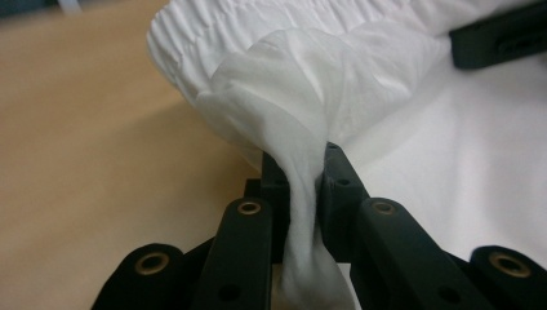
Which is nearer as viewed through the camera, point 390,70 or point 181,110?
point 390,70

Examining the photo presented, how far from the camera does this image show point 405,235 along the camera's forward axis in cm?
6.2

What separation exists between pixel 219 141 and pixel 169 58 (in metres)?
0.07

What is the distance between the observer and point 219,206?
0.17 metres

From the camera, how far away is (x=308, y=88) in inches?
3.99

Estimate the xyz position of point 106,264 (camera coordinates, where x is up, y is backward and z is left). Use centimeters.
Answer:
(-5.6, -14.4, 8.7)

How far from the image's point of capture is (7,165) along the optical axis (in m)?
0.17

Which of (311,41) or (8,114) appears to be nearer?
(311,41)

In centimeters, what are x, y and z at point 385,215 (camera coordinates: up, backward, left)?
(-1.5, -7.0, -2.8)

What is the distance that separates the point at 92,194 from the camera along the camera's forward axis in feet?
0.53

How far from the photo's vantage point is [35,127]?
0.18 metres

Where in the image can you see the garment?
[308,78]

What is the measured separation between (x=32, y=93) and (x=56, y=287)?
5.60 inches

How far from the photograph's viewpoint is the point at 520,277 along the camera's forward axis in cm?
5.4

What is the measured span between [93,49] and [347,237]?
0.822 feet

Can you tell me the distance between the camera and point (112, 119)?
0.19m

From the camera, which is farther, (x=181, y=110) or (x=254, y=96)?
(x=181, y=110)

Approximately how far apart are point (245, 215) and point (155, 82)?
0.591 feet
